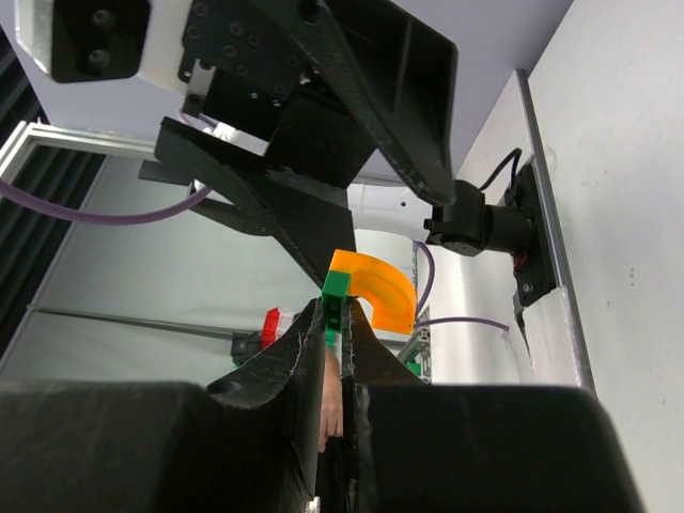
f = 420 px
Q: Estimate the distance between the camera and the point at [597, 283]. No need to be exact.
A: 0.4 meters
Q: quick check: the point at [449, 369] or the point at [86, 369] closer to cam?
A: the point at [449, 369]
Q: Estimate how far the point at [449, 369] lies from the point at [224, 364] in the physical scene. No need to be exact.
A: 1.8 meters
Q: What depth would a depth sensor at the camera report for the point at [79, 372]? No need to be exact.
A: 2.2 meters
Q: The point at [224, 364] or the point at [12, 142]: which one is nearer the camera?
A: the point at [12, 142]
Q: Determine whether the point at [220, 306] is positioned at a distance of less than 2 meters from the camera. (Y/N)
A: N
